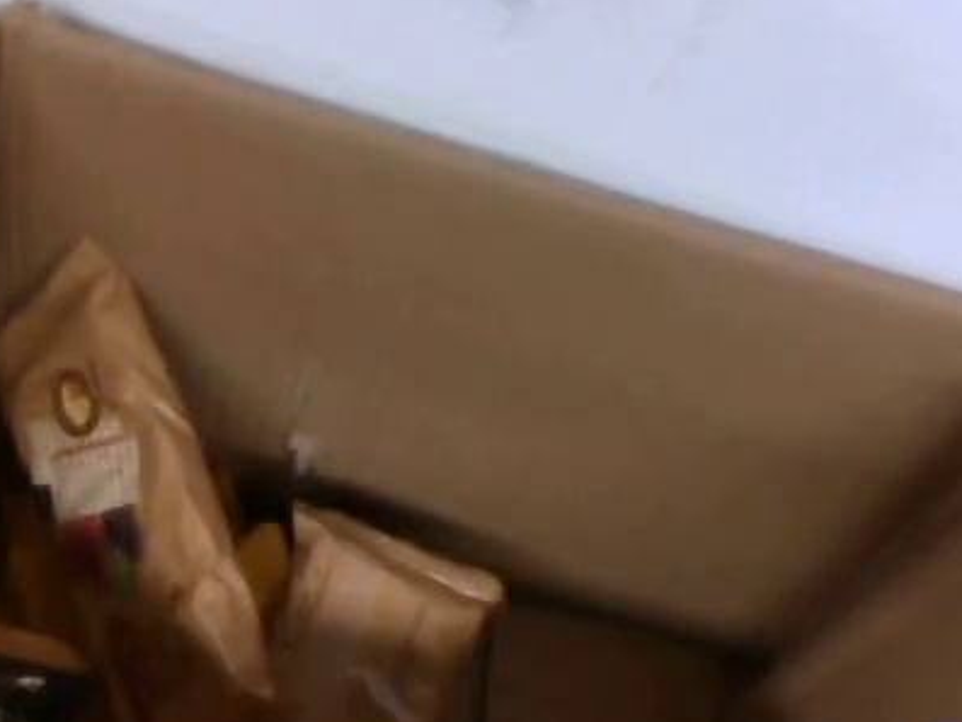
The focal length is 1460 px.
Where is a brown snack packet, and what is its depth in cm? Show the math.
Location: (110, 449)
Endpoints: (58, 529), (210, 480)
Span in the image = √((210 - 58)² + (529 - 480)²) = 160 px
Actual span ≈ 4.6 cm
Distance = focal length · actual span / span in the image = 1460 · 4.6 / 160 = 42.0 cm
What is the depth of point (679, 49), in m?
0.32
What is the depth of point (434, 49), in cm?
33.2
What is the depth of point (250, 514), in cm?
49.5
